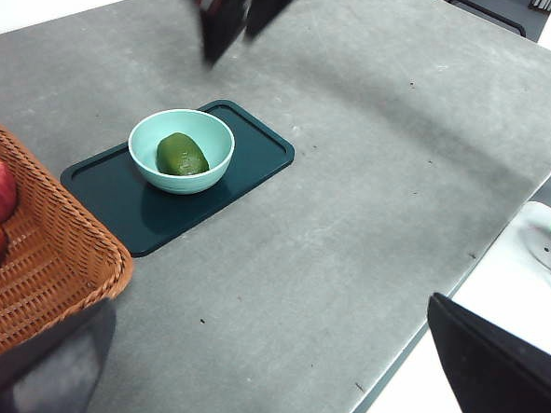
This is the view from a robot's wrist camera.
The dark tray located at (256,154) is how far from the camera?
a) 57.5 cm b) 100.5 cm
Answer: a
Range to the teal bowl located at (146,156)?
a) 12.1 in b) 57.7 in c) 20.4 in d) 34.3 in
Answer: c
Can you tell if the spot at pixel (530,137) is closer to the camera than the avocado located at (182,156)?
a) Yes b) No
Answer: b
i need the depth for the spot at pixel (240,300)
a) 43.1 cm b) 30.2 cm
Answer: a
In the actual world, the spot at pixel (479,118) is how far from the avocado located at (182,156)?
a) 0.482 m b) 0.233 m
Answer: a
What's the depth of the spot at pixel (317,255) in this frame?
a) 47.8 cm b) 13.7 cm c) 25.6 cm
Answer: a
